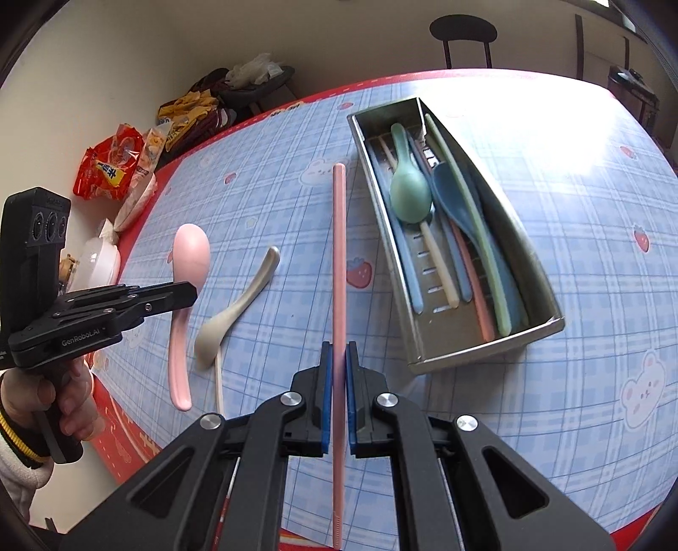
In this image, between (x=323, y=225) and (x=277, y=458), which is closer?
(x=277, y=458)

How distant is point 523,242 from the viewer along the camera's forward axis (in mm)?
135

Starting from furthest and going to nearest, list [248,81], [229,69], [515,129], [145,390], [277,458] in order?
[229,69] > [248,81] > [145,390] > [515,129] > [277,458]

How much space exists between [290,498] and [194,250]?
212 mm

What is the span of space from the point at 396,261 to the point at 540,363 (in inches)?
5.05

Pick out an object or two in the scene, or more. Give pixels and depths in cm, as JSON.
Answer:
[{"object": "blue spoon", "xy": [455, 199], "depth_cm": 19.2}, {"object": "green spoon", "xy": [409, 195], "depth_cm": 20.8}, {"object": "cream spoon", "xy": [237, 310], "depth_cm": 24.6}, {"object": "cream chopstick", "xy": [219, 382], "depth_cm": 22.5}, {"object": "pink chopstick", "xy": [339, 254], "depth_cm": 13.9}]

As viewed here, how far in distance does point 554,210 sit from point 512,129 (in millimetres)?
131

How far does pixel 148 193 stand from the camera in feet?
1.788

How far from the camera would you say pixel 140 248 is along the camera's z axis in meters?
0.454

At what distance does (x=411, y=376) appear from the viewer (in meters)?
0.168

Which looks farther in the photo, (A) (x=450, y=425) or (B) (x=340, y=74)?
(B) (x=340, y=74)

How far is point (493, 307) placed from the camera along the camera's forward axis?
0.159 meters

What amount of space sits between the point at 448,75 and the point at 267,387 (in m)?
0.528

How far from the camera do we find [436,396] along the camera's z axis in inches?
6.13

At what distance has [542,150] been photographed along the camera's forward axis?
0.641ft

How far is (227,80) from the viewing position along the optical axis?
78.5 cm

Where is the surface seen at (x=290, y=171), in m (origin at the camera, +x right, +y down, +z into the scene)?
(-0.063, -0.148, 0.326)

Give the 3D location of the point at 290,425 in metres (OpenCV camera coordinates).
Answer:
(-0.015, 0.045, 0.073)
